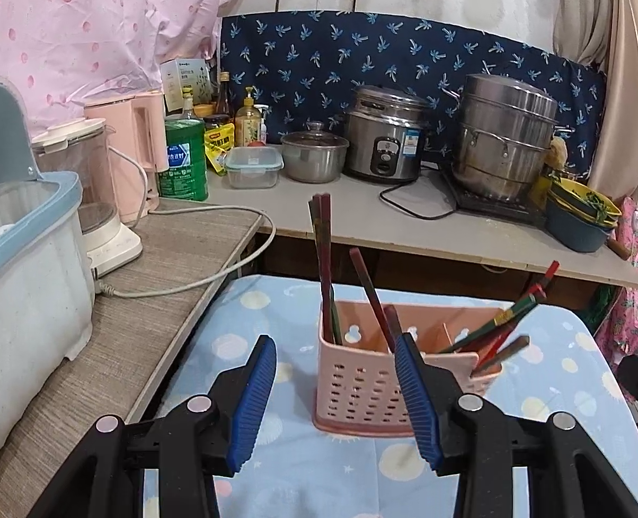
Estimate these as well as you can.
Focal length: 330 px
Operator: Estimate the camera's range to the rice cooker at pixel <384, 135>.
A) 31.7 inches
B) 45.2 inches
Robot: A
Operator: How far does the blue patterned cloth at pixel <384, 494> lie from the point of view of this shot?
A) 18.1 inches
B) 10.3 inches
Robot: B
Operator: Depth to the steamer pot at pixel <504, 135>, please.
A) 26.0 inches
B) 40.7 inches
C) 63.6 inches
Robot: A
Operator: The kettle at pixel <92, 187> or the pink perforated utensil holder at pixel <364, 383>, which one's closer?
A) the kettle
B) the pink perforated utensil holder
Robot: B
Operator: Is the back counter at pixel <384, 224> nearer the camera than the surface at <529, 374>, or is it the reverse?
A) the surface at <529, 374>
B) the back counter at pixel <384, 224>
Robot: A
